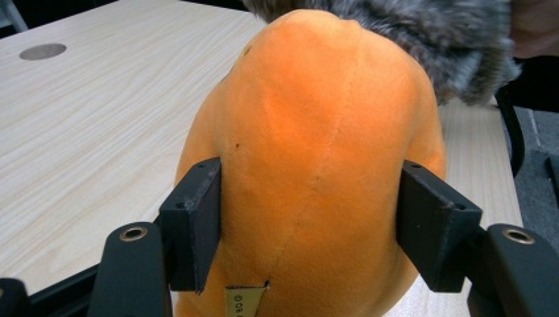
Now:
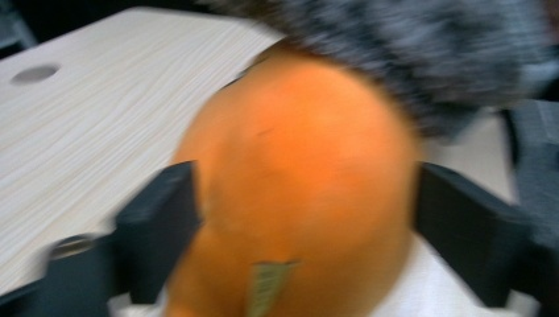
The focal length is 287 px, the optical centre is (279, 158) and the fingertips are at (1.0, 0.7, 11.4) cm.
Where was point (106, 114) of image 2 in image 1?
[118, 92]
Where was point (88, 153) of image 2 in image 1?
[102, 129]
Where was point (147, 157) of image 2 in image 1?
[160, 136]
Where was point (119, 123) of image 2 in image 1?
[131, 102]
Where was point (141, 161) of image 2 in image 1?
[155, 139]
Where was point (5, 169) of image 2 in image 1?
[19, 140]
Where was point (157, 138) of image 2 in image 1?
[170, 118]
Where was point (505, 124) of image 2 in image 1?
[503, 118]
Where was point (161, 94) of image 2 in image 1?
[172, 76]
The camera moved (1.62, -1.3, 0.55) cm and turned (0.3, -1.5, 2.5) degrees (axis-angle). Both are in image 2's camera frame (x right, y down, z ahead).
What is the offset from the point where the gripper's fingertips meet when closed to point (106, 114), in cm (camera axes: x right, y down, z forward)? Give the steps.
Same point in image 1: (118, 92)
Lens distortion: small
Corrected for the turn = (118, 92) rotated by (-0.3, 1.5, -2.5) degrees = (125, 101)
Parallax in x = 125 - 106 = 19 px
Pixels from centre = 125 - 279 = -154 px
Depth = (focal length * move right - pixels from centre * move ahead) / parallax = (287 * 1.62 - (-154) * 0.55) / 19 = (464.94 - (-84.7)) / 19 = 549.64 / 19 = 28.9 cm
Right of the camera ~ -17.6 cm
Down from the camera ~ -4.5 cm
Offset = (right, down, depth) - fingertips = (-17.6, -4.5, 28.9) - (1.0, 0.7, 11.4) = (-18.6, -5.2, 17.5) cm
Would the fingertips close on that exact spot? no
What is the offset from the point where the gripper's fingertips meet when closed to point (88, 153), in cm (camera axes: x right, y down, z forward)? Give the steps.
Same point in image 1: (102, 129)
Lens distortion: small
Corrected for the turn = (102, 129) rotated by (-0.3, 1.5, -2.5) degrees = (111, 138)
Parallax in x = 111 - 88 = 23 px
Pixels from centre = 111 - 279 = -168 px
Depth = (focal length * move right - pixels from centre * move ahead) / parallax = (287 * 1.62 - (-168) * 0.55) / 23 = (464.94 - (-92.4)) / 23 = 557.34 / 23 = 24.2 cm
Right of the camera = (x - centre x) * depth / focal length = (88 - 279) * 24.2 / 287 = -16.1 cm
Down from the camera = (y - centre y) * depth / focal length = (153 - 158) * 24.2 / 287 = -0.4 cm
Offset = (right, down, depth) - fingertips = (-16.1, -0.4, 24.2) - (1.0, 0.7, 11.4) = (-17.1, -1.1, 12.8) cm
Would the fingertips close on that exact spot? no
